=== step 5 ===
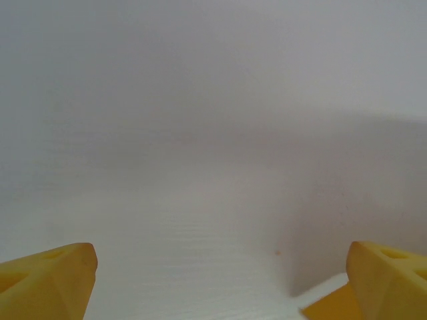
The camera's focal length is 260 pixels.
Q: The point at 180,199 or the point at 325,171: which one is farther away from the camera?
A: When the point at 180,199 and the point at 325,171 are compared by camera distance, the farther is the point at 325,171.
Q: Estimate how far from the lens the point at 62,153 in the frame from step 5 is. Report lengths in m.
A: Measured from the camera, the point at 62,153 in the frame from step 5 is 0.123 metres away.
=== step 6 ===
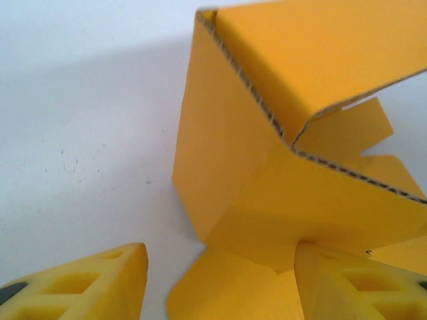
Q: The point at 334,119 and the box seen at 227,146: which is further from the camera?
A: Of the point at 334,119 and the box seen at 227,146, the camera is farther from the point at 334,119.
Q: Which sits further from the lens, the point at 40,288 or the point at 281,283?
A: Comparing how far the point at 281,283 and the point at 40,288 are from the camera, the farther is the point at 281,283.
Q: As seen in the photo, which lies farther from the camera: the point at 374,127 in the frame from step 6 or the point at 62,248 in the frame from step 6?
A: Out of the point at 374,127 in the frame from step 6 and the point at 62,248 in the frame from step 6, the one further from the camera is the point at 374,127 in the frame from step 6.
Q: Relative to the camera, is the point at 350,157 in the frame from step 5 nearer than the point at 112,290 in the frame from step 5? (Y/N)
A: N
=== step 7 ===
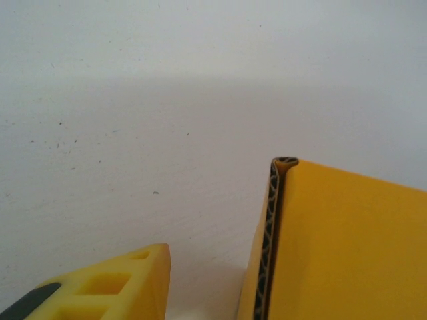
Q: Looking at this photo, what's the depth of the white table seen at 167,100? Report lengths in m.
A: The white table seen at 167,100 is at a depth of 0.148 metres.
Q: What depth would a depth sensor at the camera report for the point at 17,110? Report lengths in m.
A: The camera is separated from the point at 17,110 by 0.107 metres.
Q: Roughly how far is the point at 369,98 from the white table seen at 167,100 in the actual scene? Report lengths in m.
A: The distance of the point at 369,98 from the white table seen at 167,100 is about 0.251 metres.
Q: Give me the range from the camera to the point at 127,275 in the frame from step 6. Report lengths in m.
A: The point at 127,275 in the frame from step 6 has a depth from the camera of 0.076 metres.
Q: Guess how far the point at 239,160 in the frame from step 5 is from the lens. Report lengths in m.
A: From the lens, the point at 239,160 in the frame from step 5 is about 0.154 metres away.
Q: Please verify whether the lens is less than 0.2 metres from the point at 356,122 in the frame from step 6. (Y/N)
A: N
